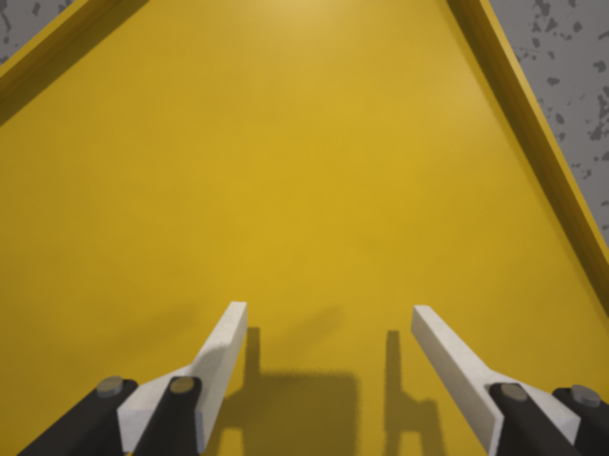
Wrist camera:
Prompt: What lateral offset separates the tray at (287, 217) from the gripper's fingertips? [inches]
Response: 0.6 inches left

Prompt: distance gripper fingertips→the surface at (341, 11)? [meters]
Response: 0.115 meters

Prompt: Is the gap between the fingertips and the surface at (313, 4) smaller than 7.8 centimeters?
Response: No

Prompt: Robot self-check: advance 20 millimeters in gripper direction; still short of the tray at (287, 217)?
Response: Yes

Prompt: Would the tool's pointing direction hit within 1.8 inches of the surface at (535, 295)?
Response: No

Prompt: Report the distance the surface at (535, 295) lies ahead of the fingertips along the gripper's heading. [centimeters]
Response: 3.3 centimeters

